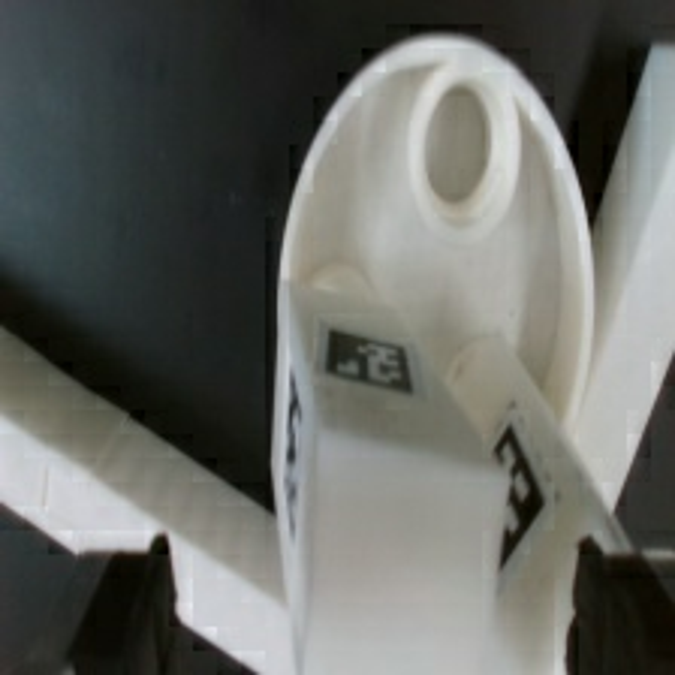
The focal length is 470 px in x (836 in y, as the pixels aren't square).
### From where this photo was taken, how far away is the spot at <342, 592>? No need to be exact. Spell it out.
nine centimetres

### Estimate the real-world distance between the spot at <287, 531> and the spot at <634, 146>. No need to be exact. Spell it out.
thirteen centimetres

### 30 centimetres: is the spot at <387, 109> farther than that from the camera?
no

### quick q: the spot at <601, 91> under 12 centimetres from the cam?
no

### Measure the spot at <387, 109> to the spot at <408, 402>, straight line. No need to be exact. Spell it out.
eight centimetres

